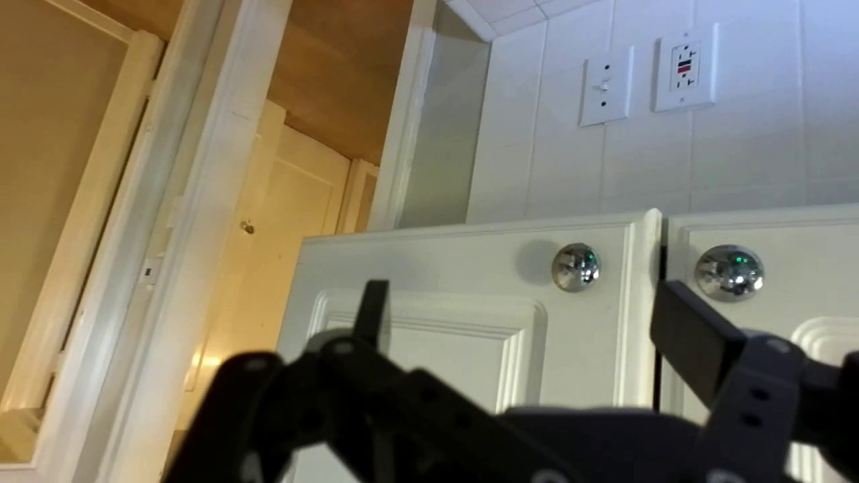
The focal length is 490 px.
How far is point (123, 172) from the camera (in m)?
2.581
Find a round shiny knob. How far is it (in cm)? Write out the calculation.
Pixel: (576, 266)
Edge pixels: (554, 283), (594, 253)
Size in pixels = sqrt((594 - 554)**2 + (283 - 253)**2) = 50 px
Real size ~ 2.9 cm
Depth = focal length * real size / size in pixels = 490 * 2.9 / 50 = 28.4 cm
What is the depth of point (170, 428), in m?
1.443
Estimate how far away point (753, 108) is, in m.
0.562
